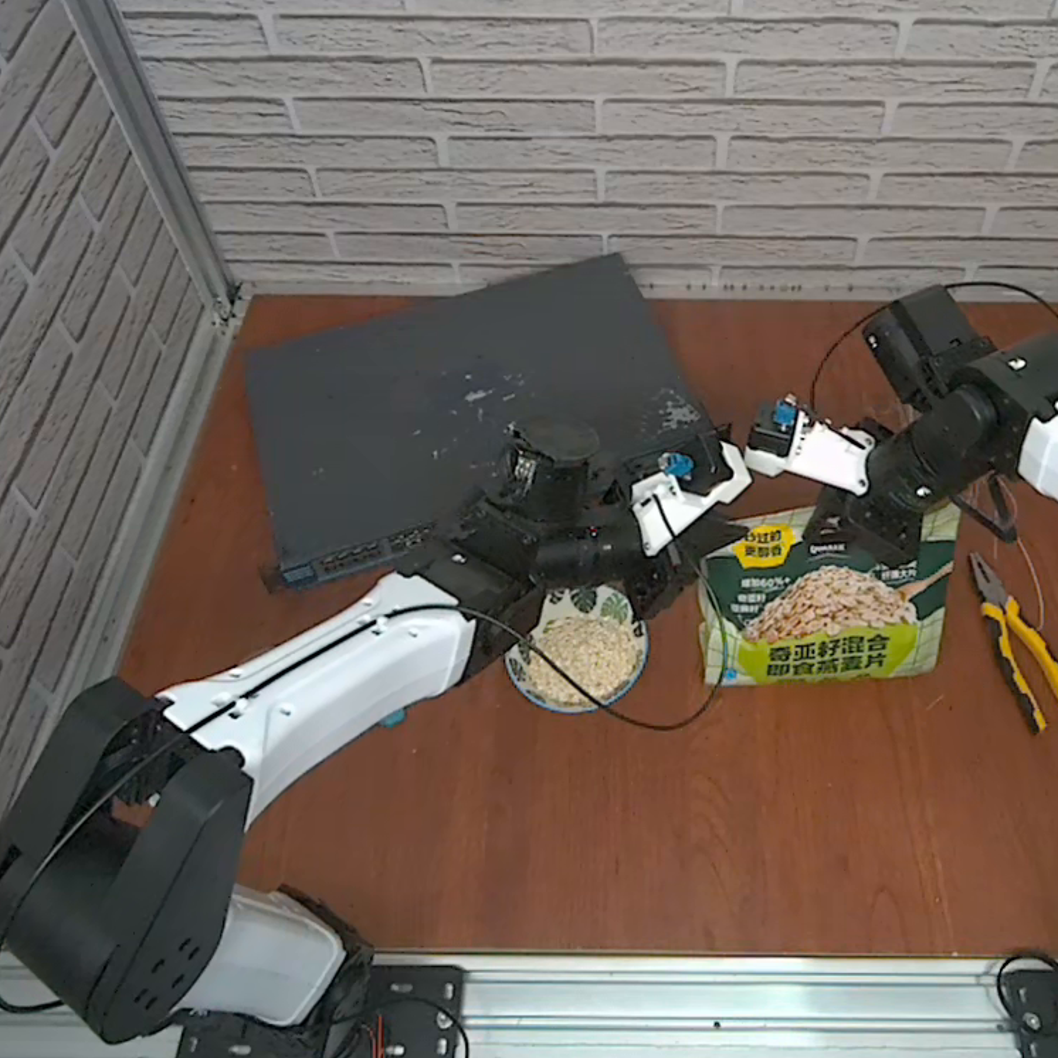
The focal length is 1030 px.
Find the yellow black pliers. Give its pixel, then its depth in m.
(1004, 616), 0.954 m
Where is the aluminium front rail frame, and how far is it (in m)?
(847, 1038), 0.771 m
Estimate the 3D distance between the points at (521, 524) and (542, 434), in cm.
5.9
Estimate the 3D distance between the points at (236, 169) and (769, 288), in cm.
63.2
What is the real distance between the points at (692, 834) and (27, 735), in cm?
59.8
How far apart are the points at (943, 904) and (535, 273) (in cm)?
79.2
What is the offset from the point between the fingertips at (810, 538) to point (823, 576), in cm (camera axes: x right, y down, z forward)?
1.4, 3.5, 2.5
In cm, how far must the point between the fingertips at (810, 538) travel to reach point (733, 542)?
6.5
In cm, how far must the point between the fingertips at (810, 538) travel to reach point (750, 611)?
7.9
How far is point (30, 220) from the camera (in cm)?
89.9
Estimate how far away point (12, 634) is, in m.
0.883
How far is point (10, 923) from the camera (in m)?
0.439
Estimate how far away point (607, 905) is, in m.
0.811
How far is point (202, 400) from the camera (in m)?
1.166
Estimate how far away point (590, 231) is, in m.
1.204
